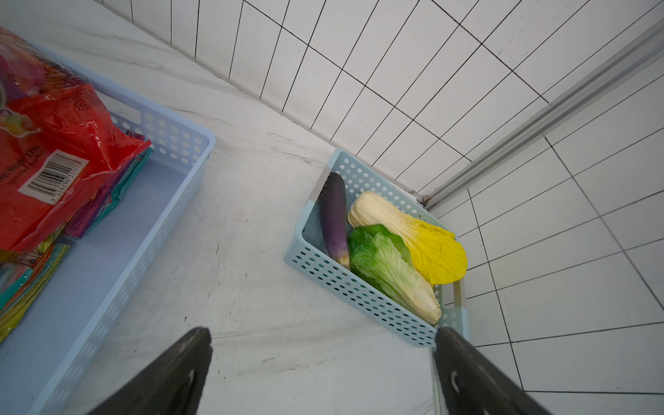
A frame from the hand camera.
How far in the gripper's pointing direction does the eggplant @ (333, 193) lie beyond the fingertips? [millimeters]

Approx. 309 mm

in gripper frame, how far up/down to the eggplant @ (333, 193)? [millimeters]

Down 72 mm

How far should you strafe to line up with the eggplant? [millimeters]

Right 15 mm

